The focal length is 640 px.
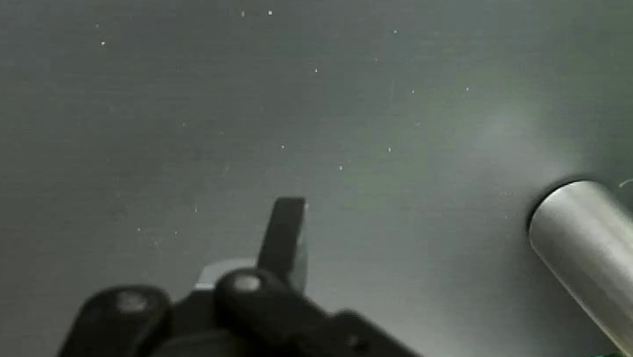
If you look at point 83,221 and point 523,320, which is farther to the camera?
point 523,320

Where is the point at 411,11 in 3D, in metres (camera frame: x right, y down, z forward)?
(0.075, -0.131, 0.497)

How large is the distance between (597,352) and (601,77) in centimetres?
37.4

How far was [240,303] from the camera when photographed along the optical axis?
111 millimetres

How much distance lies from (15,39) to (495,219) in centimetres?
44.1

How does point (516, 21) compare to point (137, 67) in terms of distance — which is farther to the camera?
point (516, 21)

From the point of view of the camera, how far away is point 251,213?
22.23 inches

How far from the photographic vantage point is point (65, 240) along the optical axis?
1.778 ft

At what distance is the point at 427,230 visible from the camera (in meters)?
0.613

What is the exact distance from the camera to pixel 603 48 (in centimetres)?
54.9

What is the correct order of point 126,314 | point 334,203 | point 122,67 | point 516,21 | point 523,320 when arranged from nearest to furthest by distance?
point 126,314 < point 122,67 < point 516,21 < point 334,203 < point 523,320

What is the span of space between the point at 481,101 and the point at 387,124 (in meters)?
0.087

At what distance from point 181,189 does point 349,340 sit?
46.1 cm

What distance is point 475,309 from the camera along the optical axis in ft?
2.240

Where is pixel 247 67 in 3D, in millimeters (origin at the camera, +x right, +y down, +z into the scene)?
(-53, -85, 495)

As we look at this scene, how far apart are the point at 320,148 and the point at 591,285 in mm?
264

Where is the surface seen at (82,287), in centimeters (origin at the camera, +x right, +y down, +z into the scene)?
(-19.8, 9.2, 56.9)

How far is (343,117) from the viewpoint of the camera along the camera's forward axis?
533 mm

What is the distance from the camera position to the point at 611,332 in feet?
1.742

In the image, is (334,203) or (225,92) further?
(334,203)

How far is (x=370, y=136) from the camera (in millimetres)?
547

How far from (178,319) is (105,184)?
17.03 inches

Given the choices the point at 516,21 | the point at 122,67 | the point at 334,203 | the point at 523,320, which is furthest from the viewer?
the point at 523,320
